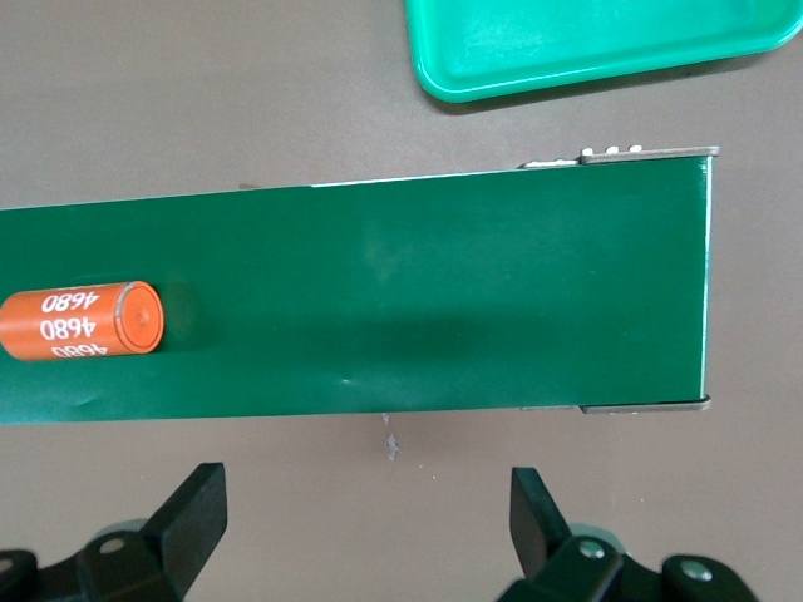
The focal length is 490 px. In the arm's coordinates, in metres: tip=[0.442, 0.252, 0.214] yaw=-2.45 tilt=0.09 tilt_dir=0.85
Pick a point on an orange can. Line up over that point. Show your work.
Orange can: pixel (102, 320)
Going straight down, the gripper lands at: (406, 366)
Offset right in the picture ≈ -0.174 m
Offset up in the picture ≈ 0.036 m
Picture right, in the arm's axes = (cos(yaw), sin(yaw)) = (cos(-2.45), sin(-2.45)) = (-0.770, -0.638)
Picture up, in the arm's axes = (-sin(yaw), cos(yaw)) = (0.638, -0.770)
Move = offset right · picture right + offset up · picture up = -0.174 · (-0.770, -0.638) + 0.036 · (0.638, -0.770) = (0.157, 0.083) m
Target = tip + move = (0.442, 0.252) + (0.157, 0.083) = (0.599, 0.335) m
Distance to move = √(0.157² + 0.083²) = 0.178 m
Lined up before moving (within 0.02 m)? 0.178 ≥ 0.02, so no
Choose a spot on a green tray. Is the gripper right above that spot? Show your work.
Green tray: pixel (478, 49)
Going straight down, the gripper lands at: (406, 366)
Offset right in the picture ≈ 0.048 m
Offset up in the picture ≈ 0.213 m
Picture right, in the arm's axes = (cos(yaw), sin(yaw)) = (cos(-2.45), sin(-2.45)) = (-0.770, -0.638)
Picture up, in the arm's axes = (-sin(yaw), cos(yaw)) = (0.638, -0.770)
Move = offset right · picture right + offset up · picture up = 0.048 · (-0.770, -0.638) + 0.213 · (0.638, -0.770) = (0.099, -0.195) m
Target = tip + move = (0.442, 0.252) + (0.099, -0.195) = (0.541, 0.057) m
Distance to move = √(0.099² + (-0.195)²) = 0.219 m
Lined up (within 0.02 m)? 0.219 ≥ 0.02, so no
